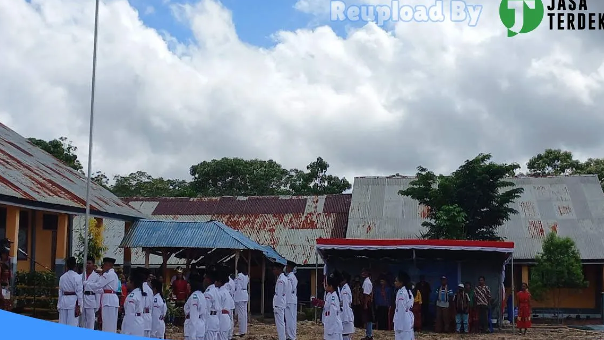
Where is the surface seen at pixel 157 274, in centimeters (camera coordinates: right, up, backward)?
(-301, -218, -1558)

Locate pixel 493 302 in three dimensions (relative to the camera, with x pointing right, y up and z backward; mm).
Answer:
(4647, -3216, -18196)

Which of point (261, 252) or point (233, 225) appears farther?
point (233, 225)

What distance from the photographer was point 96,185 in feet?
64.1

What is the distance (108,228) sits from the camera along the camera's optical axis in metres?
27.3

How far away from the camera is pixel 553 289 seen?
23826 millimetres

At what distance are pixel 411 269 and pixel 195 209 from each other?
517 inches

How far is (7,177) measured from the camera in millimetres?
14659

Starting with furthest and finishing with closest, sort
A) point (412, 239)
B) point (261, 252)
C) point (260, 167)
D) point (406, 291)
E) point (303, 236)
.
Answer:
point (260, 167) > point (303, 236) > point (261, 252) > point (412, 239) > point (406, 291)

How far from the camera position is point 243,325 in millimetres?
15877

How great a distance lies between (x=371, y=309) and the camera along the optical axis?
642 inches

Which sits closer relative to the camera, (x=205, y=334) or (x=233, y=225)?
(x=205, y=334)

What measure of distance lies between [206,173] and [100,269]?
25.4m

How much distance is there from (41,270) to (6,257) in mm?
3422

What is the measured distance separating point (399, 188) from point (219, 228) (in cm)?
1200

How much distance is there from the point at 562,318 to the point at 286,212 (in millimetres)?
10551

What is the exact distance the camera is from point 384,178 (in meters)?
29.7

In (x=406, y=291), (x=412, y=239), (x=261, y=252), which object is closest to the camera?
(x=406, y=291)

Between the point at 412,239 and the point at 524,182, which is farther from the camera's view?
the point at 524,182

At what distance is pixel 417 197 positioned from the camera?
969 inches

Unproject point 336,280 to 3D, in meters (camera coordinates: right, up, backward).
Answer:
(0.60, -1.93, -13.04)

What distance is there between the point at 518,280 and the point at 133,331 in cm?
1741

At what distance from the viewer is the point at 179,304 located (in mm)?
16665
